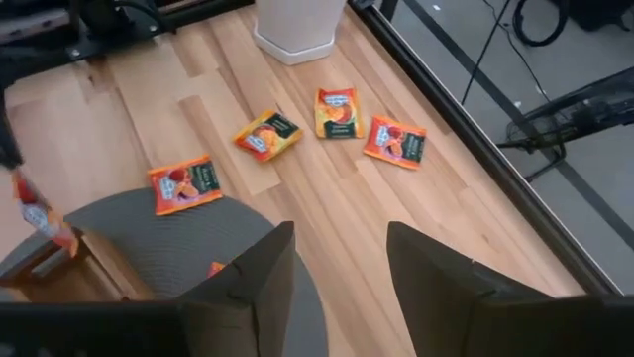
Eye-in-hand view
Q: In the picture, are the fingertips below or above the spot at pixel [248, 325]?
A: above
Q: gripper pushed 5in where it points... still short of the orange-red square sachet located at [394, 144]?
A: yes
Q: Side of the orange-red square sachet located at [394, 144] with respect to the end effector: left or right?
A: right
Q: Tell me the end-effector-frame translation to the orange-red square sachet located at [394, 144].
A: 3.9in to the right, 2.0in down, 12.9in forward
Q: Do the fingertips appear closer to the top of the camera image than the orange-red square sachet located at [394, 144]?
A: no
